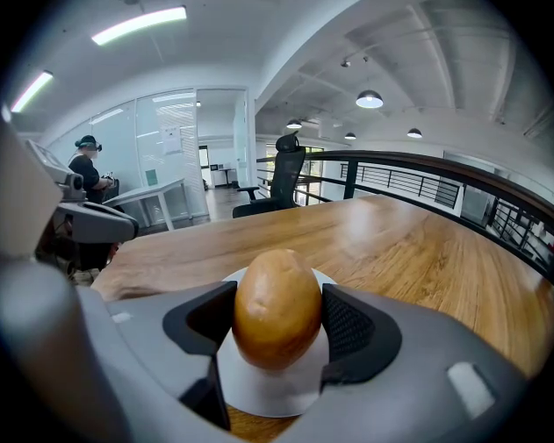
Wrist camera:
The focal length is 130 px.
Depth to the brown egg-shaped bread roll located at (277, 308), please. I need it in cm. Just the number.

6.6

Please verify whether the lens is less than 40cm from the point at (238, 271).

yep

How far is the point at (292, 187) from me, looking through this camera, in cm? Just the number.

108.7

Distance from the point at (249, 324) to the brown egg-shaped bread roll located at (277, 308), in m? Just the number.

0.020

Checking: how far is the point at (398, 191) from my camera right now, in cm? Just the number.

409.3

